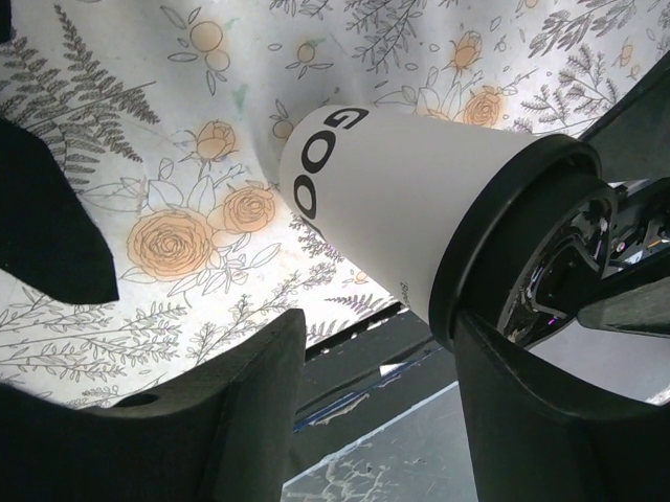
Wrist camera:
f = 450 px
gripper to the black garment at pixel x=17, y=224: go left or go right? left
I'd like the distance from the camera to the black garment at pixel x=17, y=224. Measure in centimeters. Just the number. 16.8
